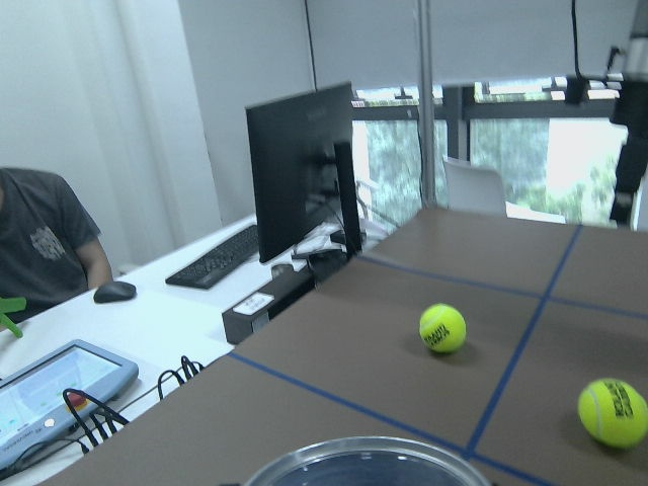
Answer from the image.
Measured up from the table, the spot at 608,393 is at 63 millimetres.
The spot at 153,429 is 0 millimetres above the table.
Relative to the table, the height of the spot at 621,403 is 57 millimetres.
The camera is 432 millimetres above the table.
